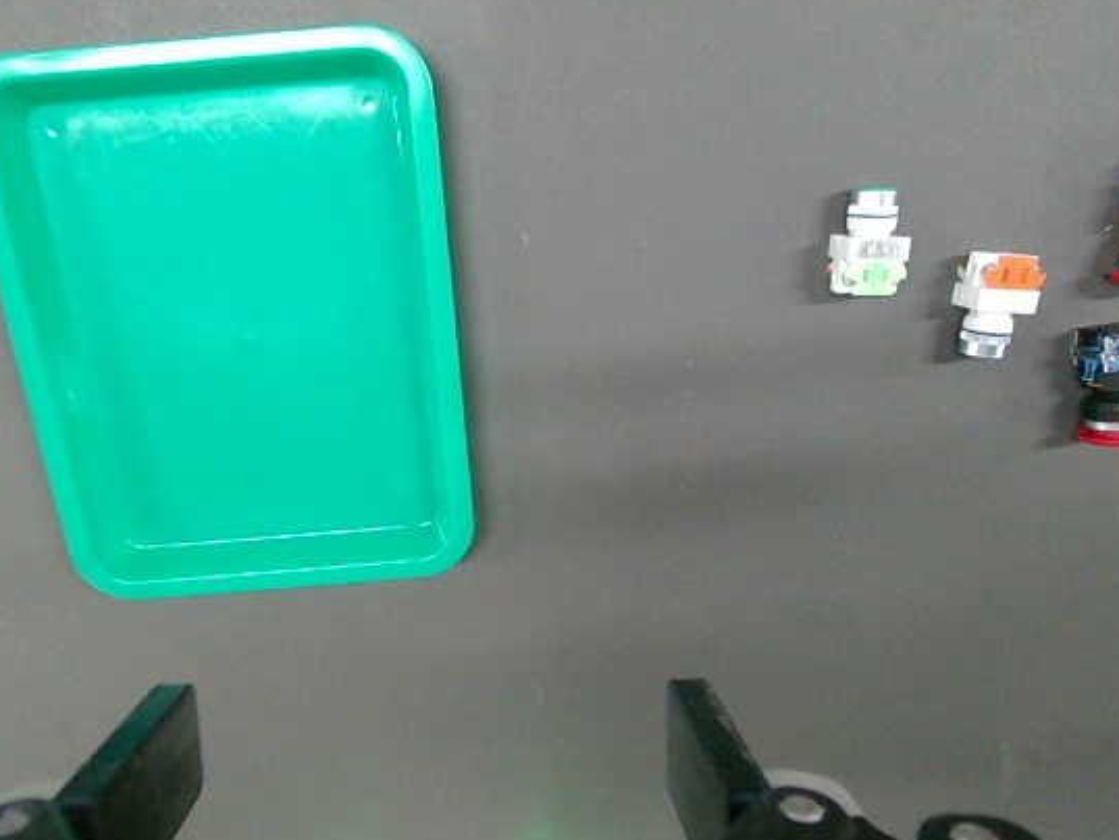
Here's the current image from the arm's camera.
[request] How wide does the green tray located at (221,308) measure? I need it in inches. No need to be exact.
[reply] 10 inches.
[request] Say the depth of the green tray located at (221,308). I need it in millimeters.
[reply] 503 millimeters.
